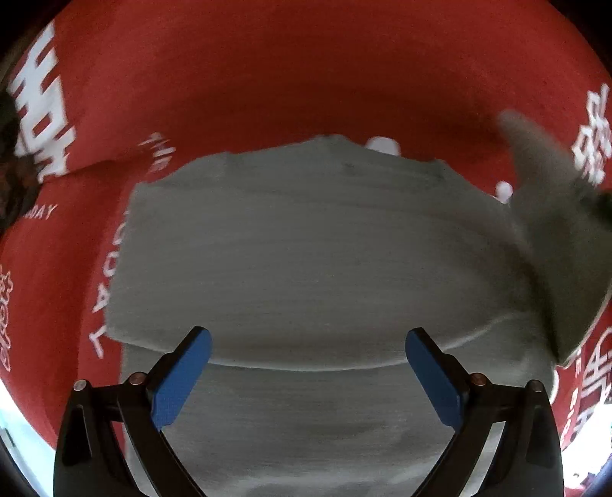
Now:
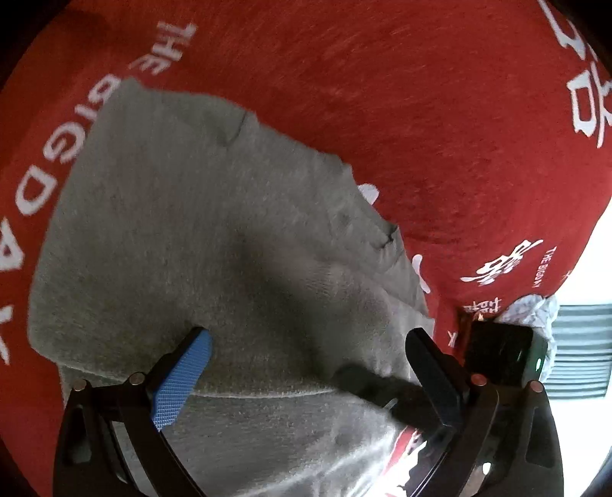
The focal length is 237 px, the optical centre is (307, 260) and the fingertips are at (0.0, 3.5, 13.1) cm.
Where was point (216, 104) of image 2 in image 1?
[199, 164]
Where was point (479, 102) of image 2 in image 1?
out of view
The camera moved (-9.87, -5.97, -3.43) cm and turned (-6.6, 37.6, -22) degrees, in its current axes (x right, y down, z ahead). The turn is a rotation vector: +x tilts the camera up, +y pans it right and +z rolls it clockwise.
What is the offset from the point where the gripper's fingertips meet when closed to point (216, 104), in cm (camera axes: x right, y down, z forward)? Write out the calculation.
In image 1: (199, 164)
Lens distortion: significant, but it mostly cancels in the depth
Without the rotation = (199, 164) rotated by (6.6, -37.6, 22) degrees = (-37, -80)
Disparity in x = -37 - 216 = -253 px
Pixels from centre = -37 - 307 = -344 px
Depth = (focal length × move right - pixels from centre × move ahead) / disparity = (237 × (-9.87) - (-344) × (-3.43)) / (-253) = (-2339.19 - 1179.92) / (-253) = -3519.11 / (-253) = 13.9 cm
Right of the camera ≈ -6.7 cm
Down from the camera ≈ -11.6 cm
Offset = (right, down, depth) - fingertips = (-6.7, -11.6, 13.9) - (0.0, 3.5, 13.1) = (-6.7, -15.1, 0.8) cm
Between the fingers? no
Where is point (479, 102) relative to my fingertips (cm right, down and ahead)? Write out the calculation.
In image 1: out of view, so can't triangulate
Depth ≈ 12.1 cm
Right of the camera ≈ 14.1 cm
Down from the camera ≈ -12.9 cm
Offset = (right, down, depth) - fingertips = (14.1, -12.9, 12.1) - (0.0, 3.5, 13.1) = (14.1, -16.4, -1.0) cm
Between the fingers? no
